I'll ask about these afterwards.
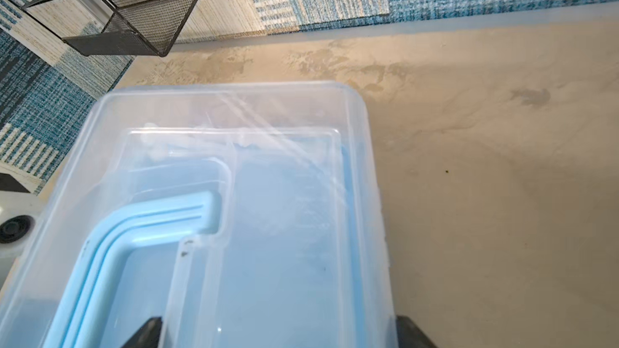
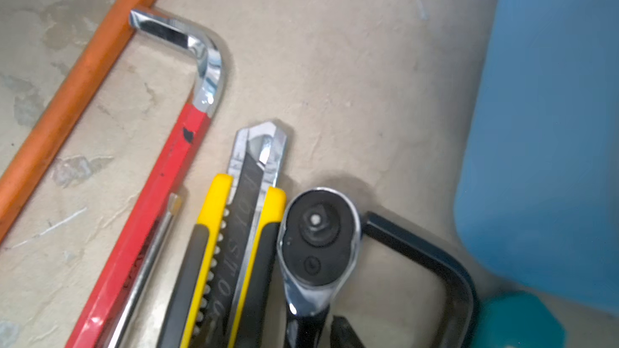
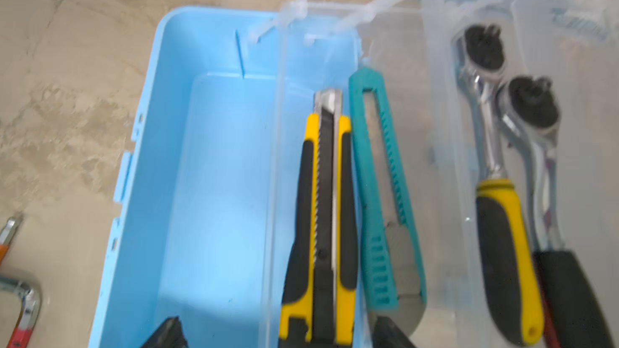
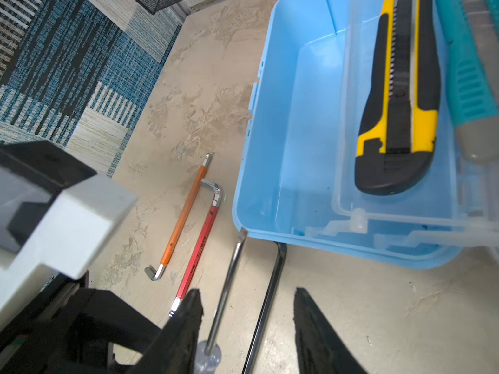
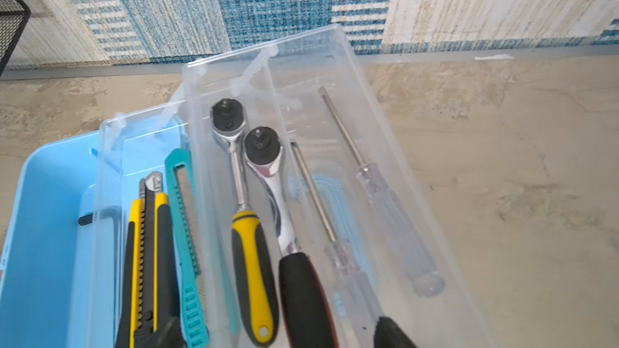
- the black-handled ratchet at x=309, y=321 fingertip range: 46 mm.
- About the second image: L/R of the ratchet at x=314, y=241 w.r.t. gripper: Right.
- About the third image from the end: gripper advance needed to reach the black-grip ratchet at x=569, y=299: 21 mm.
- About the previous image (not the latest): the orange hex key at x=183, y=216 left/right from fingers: 98 mm to the left.
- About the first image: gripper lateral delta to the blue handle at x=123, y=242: 72 mm to the left.
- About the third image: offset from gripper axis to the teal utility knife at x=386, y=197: 66 mm to the right; 0 mm up.
